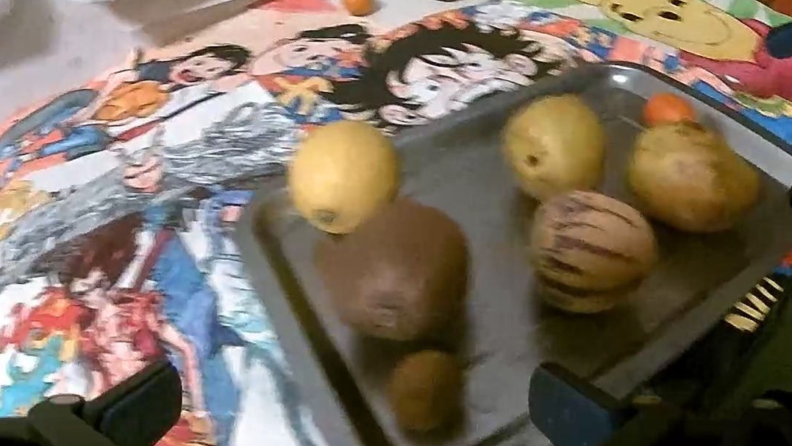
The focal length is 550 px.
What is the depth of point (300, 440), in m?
0.204
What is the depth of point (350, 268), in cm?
20.9
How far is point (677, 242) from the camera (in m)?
0.240
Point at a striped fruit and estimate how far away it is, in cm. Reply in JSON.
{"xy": [593, 246], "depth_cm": 18.9}
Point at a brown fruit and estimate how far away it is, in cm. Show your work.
Pixel: (396, 277)
Edges: (333, 307), (465, 241)
Size in pixels = sqrt((465 - 333)**2 + (307 - 241)**2) = 148 px
Actual size ~ 5.9 cm
Distance = focal length * actual size / size in pixels = 550 * 5.9 / 148 = 21.9 cm
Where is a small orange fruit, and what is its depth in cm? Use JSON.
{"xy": [658, 104], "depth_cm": 28.2}
